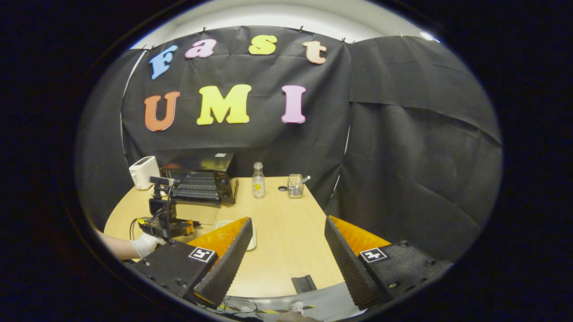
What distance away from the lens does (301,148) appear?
3.256 ft

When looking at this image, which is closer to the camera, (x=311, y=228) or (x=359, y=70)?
(x=311, y=228)

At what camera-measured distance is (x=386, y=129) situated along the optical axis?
0.649 meters

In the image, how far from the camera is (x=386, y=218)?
63.8 cm

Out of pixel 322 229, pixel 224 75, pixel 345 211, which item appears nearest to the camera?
pixel 322 229

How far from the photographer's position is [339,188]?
3.665 ft

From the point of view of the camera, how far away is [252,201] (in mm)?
646

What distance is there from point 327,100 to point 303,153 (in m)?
0.482

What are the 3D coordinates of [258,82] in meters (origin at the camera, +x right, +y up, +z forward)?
(-0.193, 0.626, 0.798)

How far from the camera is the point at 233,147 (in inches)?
35.35

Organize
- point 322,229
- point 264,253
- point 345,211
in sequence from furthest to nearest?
1. point 345,211
2. point 322,229
3. point 264,253

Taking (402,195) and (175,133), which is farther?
(175,133)

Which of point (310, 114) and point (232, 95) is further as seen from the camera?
point (310, 114)

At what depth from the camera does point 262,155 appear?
3.140 ft

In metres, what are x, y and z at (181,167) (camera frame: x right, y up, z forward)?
(-0.469, -0.011, 0.509)

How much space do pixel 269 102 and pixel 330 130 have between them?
47.6 cm

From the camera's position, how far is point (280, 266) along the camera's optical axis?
32.2 cm

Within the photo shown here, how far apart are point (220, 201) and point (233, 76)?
0.882 metres

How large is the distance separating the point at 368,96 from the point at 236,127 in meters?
0.908

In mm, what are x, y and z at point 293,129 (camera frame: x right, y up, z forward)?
(47, 275, 940)

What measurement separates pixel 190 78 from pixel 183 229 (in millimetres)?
1044

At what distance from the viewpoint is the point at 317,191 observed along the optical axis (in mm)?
1158

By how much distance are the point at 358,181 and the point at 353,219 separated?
1.084 feet
